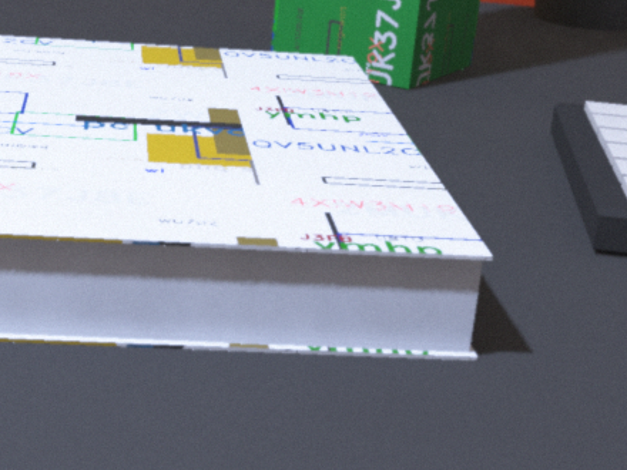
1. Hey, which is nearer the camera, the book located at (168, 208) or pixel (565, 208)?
book located at (168, 208)
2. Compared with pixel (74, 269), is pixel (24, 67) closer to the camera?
No.
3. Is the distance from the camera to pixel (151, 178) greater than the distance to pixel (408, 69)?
No.
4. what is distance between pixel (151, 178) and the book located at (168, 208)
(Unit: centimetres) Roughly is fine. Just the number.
2
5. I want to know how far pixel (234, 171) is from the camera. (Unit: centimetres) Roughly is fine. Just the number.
36
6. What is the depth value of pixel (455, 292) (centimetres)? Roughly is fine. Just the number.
32
